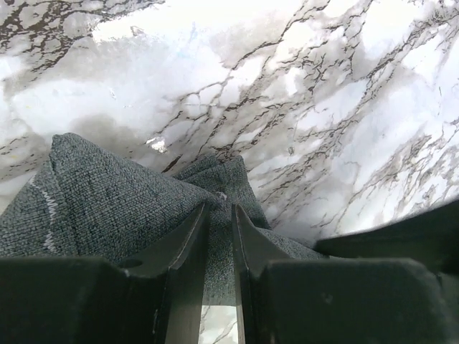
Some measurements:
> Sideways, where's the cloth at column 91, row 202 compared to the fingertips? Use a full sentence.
To line the gripper up with the cloth at column 91, row 202, it needs to move 0.054 meters to the left.
